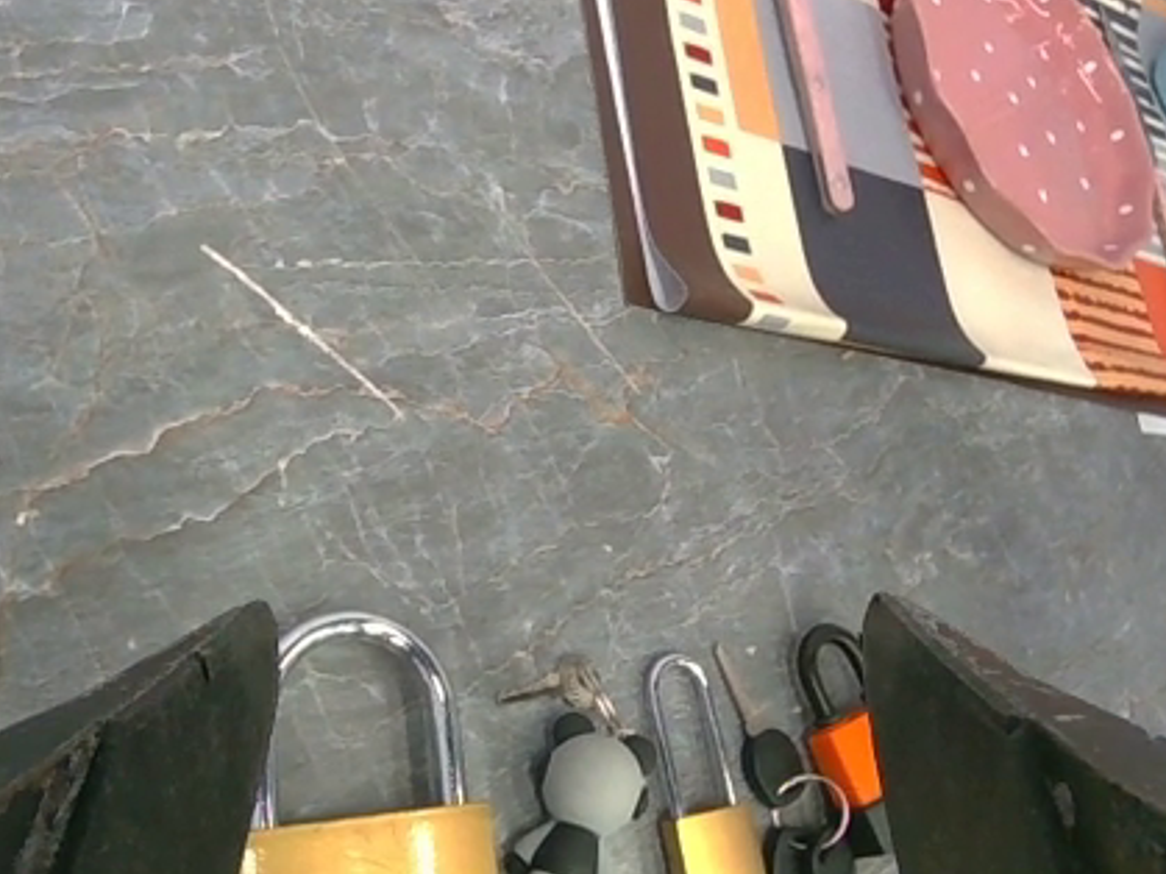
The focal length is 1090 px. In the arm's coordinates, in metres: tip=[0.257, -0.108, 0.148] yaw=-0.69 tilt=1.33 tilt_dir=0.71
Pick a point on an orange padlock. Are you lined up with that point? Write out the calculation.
Orange padlock: at (841, 741)
Going straight down, the gripper lands at: (248, 764)
Offset right in the picture ≈ 0.184 m
Offset up in the picture ≈ 0.020 m
Picture right, in the arm's axes = (cos(yaw), sin(yaw)) = (cos(-0.69), sin(-0.69)) = (0.771, -0.637)
Picture up, in the arm's axes = (-sin(yaw), cos(yaw)) = (0.637, 0.771)
Move = offset right · picture right + offset up · picture up = 0.184 · (0.771, -0.637) + 0.020 · (0.637, 0.771) = (0.155, -0.102) m
Target = tip + move = (0.257, -0.108) + (0.155, -0.102) = (0.412, -0.210) m
Length of the move = √(0.155² + (-0.102)²) = 0.186 m
Lined up (within 0.02 m)? 0.186 ≥ 0.02, so no
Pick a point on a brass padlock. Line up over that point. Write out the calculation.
Brass padlock: at (713, 844)
Going straight down, the gripper lands at: (248, 764)
Offset right in the picture ≈ 0.133 m
Offset up in the picture ≈ -0.013 m
Picture right, in the arm's axes = (cos(yaw), sin(yaw)) = (cos(-0.69), sin(-0.69)) = (0.771, -0.637)
Picture up, in the arm's axes = (-sin(yaw), cos(yaw)) = (0.637, 0.771)
Move = offset right · picture right + offset up · picture up = 0.133 · (0.771, -0.637) + (-0.013) · (0.637, 0.771) = (0.094, -0.095) m
Target = tip + move = (0.257, -0.108) + (0.094, -0.095) = (0.351, -0.203) m
Length of the move = √(0.094² + (-0.095)²) = 0.134 m
Lined up to begin with (within 0.02 m)? 0.134 ≥ 0.02, so no
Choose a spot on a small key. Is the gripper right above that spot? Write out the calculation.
Small key: at (830, 867)
Going straight down, the gripper lands at: (248, 764)
Offset right in the picture ≈ 0.182 m
Offset up in the picture ≈ -0.017 m
Picture right, in the arm's axes = (cos(yaw), sin(yaw)) = (cos(-0.69), sin(-0.69)) = (0.771, -0.637)
Picture up, in the arm's axes = (-sin(yaw), cos(yaw)) = (0.637, 0.771)
Move = offset right · picture right + offset up · picture up = 0.182 · (0.771, -0.637) + (-0.017) · (0.637, 0.771) = (0.129, -0.129) m
Target = tip + move = (0.257, -0.108) + (0.129, -0.129) = (0.386, -0.237) m
Length of the move = √(0.129² + (-0.129)²) = 0.182 m
Lined up (within 0.02 m)? 0.182 ≥ 0.02, so no
